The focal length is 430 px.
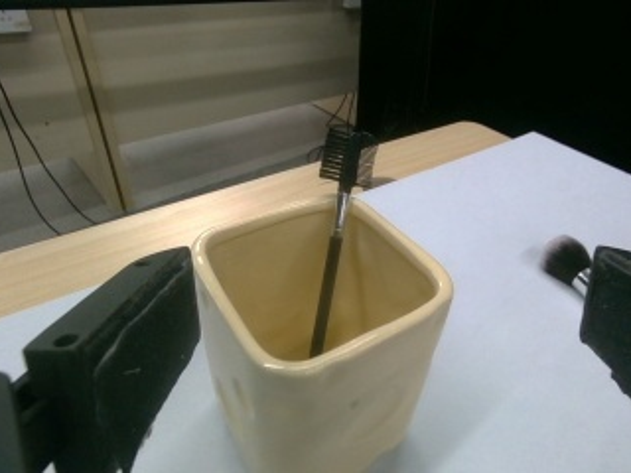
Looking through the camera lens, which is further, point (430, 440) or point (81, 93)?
point (81, 93)

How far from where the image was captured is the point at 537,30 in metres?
0.98

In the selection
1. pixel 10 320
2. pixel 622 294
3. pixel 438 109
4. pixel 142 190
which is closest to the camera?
pixel 622 294

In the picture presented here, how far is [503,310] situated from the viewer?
29.2 cm

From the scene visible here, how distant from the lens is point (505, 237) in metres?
0.36

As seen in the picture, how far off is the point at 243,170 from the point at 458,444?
1.64 meters

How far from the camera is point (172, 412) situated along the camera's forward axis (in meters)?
0.23

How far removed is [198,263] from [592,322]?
4.86 inches

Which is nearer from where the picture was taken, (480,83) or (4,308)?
(4,308)

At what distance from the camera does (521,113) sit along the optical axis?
109.2 cm

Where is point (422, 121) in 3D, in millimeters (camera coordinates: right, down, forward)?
(374, -400, 1460)

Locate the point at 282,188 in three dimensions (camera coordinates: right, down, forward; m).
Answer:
(-0.033, -0.050, 0.446)

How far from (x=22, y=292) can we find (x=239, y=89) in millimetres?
1313

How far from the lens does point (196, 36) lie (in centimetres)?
132.8

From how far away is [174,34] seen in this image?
1.29 metres

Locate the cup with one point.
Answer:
(322, 341)

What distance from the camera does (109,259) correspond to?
34.8 centimetres

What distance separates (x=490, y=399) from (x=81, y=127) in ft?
4.40
